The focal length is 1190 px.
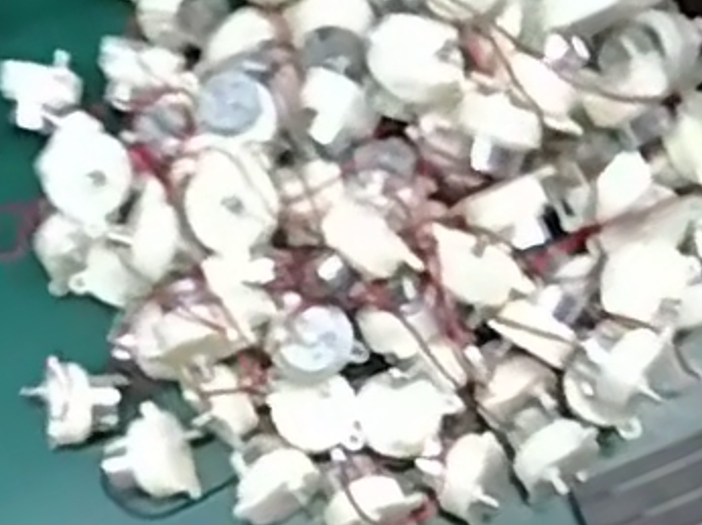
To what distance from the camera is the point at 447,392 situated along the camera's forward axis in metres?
0.455

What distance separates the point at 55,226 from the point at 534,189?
0.187m

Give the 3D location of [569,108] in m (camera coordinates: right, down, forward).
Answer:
(0.079, -0.055, 0.441)

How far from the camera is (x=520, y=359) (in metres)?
0.453

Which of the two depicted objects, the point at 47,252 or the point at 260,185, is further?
the point at 47,252

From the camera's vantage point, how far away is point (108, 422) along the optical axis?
18.25 inches

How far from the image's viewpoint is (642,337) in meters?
0.433

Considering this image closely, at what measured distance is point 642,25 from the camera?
0.466 meters

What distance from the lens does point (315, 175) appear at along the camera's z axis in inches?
18.06

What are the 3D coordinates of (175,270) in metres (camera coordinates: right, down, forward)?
(-0.066, 0.004, 0.453)

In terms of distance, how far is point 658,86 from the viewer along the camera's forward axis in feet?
1.426

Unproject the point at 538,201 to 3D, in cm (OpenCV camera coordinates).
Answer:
(7.1, -2.2, 45.7)

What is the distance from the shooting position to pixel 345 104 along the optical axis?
453 mm

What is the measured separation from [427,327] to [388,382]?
2.8 cm

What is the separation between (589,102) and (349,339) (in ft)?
0.407

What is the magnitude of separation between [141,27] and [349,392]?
0.582 ft

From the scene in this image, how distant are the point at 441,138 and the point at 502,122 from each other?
1.05 inches

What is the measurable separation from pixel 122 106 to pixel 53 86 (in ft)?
0.095

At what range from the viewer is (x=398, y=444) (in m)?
0.451

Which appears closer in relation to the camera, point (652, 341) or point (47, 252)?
point (652, 341)
